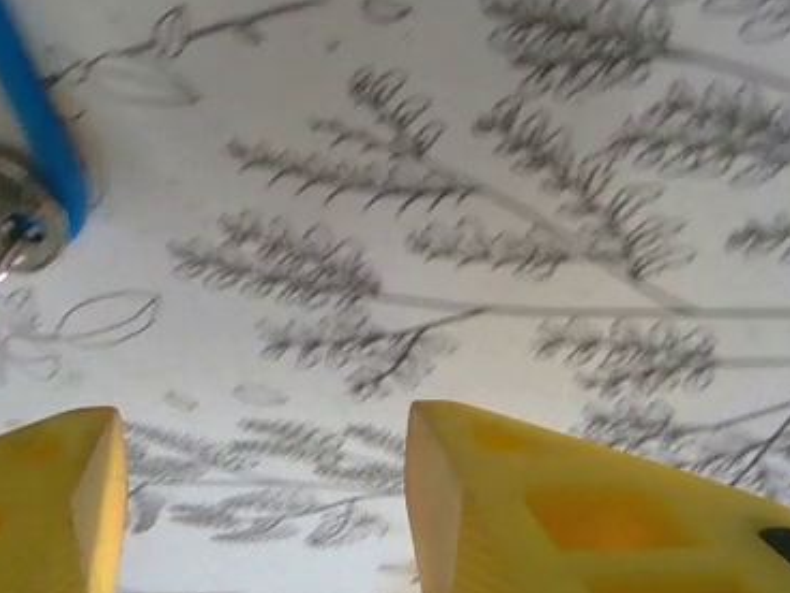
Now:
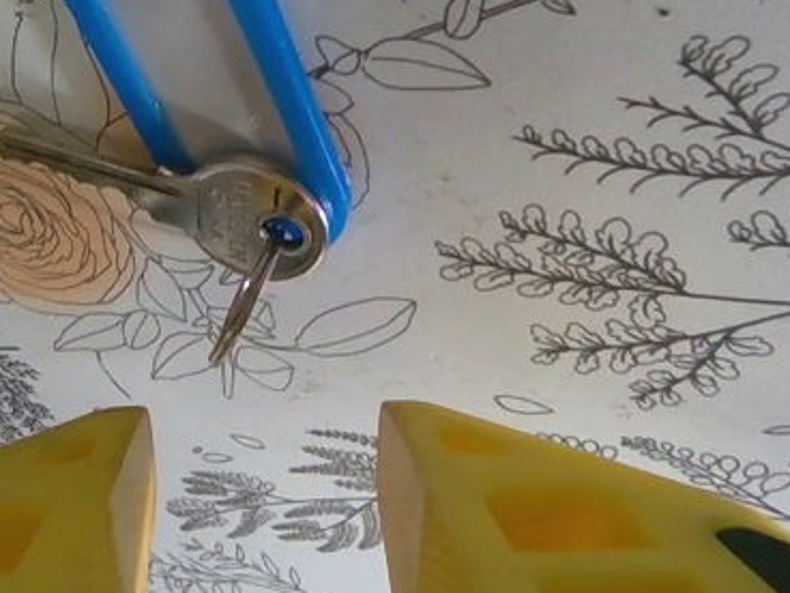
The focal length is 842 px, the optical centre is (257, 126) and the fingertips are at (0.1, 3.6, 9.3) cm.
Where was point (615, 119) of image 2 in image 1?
[305, 137]
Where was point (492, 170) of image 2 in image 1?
[209, 178]
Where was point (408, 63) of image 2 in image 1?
[127, 77]
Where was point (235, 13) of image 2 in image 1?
out of view
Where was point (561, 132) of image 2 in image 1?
[262, 146]
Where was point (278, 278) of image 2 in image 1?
[29, 270]
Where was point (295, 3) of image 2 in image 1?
[21, 15]
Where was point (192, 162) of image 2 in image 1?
out of view
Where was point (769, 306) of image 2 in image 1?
[447, 308]
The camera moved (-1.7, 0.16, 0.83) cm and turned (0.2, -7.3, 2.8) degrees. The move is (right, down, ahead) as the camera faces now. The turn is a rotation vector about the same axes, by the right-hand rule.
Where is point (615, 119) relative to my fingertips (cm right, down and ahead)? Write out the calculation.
Match in image 1: (305, 137)
Lens distortion: small
With the camera's turn undone = (305, 137) rotated by (-0.2, 7.3, -2.8) degrees = (415, 135)
Parallax in x = 415 − 615 = -200 px
Pixels from centre = 415 − 257 = 158 px
Depth = (focal length × move right − pixels from centre × move ahead) ÷ parallax = (842 × (-1.7) − 158 × 0.83) ÷ (-200) = (-1431.4 − 131.14) ÷ (-200) = -1562.54 ÷ (-200) = 7.8 cm
Right of the camera = (x − centre x) × depth ÷ focal length = (615 − 257) × 7.8 ÷ 842 = 3.3 cm
Down from the camera = (y − centre y) × depth ÷ focal length = (119 − 126) × 7.8 ÷ 842 = -0.1 cm
Offset = (right, down, depth) − fingertips = (3.3, -0.1, 7.8) − (0.1, 3.6, 9.3) = (3.2, -3.7, -1.5) cm
If I closed now, would that point be between the fingertips? no
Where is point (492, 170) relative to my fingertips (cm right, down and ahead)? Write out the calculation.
Match in image 1: (209, 178)
Lens distortion: small
With the camera's turn undone = (209, 178) rotated by (-0.2, 7.3, -2.8) degrees = (319, 181)
Parallax in x = 319 − 492 = -173 px
Pixels from centre = 319 − 257 = 62 px
Depth = (focal length × move right − pixels from centre × move ahead) ÷ parallax = (842 × (-1.7) − 62 × 0.83) ÷ (-173) = (-1431.4 − 51.46) ÷ (-173) = -1482.86 ÷ (-173) = 8.6 cm
Right of the camera = (x − centre x) × depth ÷ focal length = (492 − 257) × 8.6 ÷ 842 = 2.4 cm
Down from the camera = (y − centre y) × depth ÷ focal length = (170 − 126) × 8.6 ÷ 842 = 0.4 cm
Offset = (right, down, depth) − fingertips = (2.4, 0.4, 8.6) − (0.1, 3.6, 9.3) = (2.3, -3.2, -0.7) cm
If I closed now, would that point be between the fingertips? no
